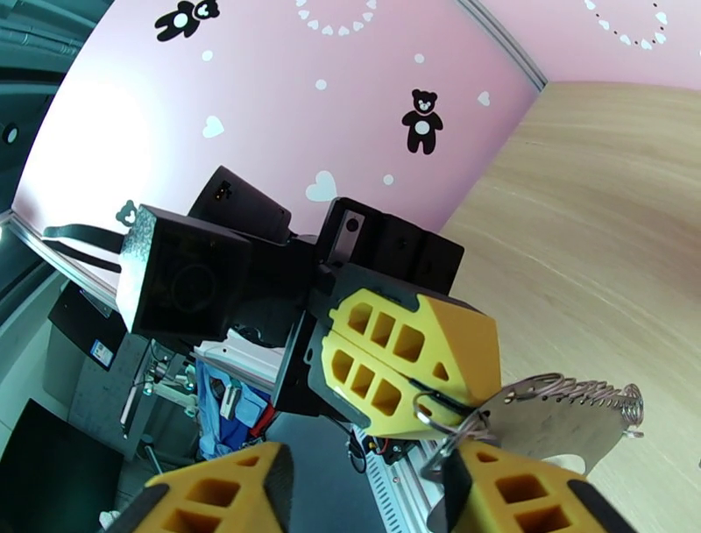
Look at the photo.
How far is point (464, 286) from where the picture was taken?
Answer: Roughly 620 mm.
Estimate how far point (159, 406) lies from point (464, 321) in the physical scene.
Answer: Roughly 3621 mm.
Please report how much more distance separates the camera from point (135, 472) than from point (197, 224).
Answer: Roughly 2499 mm.
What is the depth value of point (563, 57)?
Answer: Roughly 598 mm.
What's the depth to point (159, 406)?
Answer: Roughly 2908 mm.
